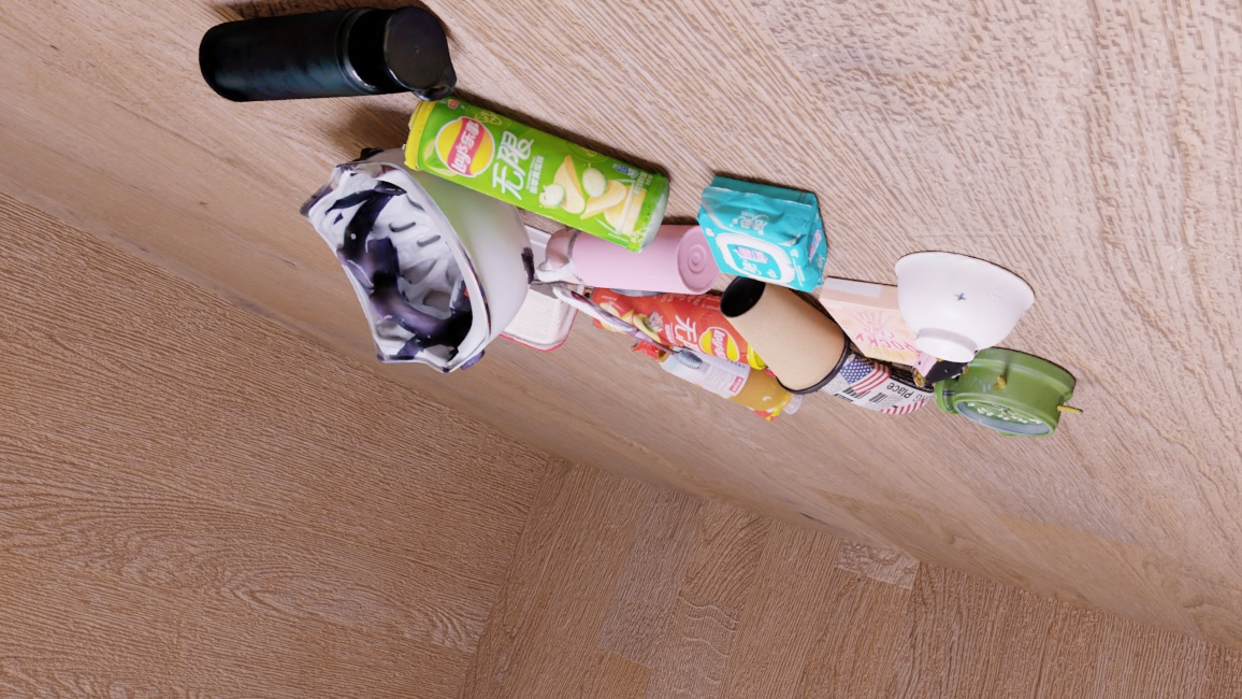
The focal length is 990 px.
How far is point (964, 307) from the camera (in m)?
0.804
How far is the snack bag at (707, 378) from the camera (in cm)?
129.1
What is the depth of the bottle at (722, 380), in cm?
121.0
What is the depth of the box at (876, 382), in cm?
110.5
